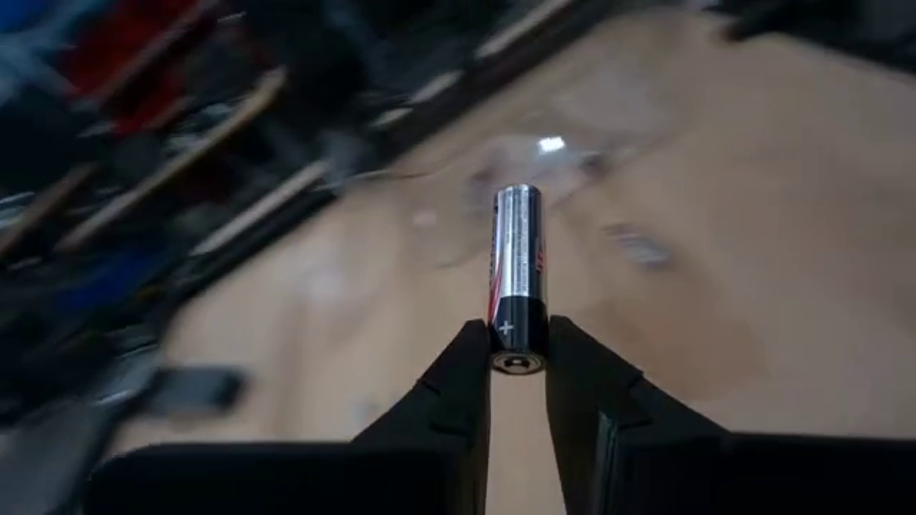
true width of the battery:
0.012 metres.
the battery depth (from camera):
0.101 metres.
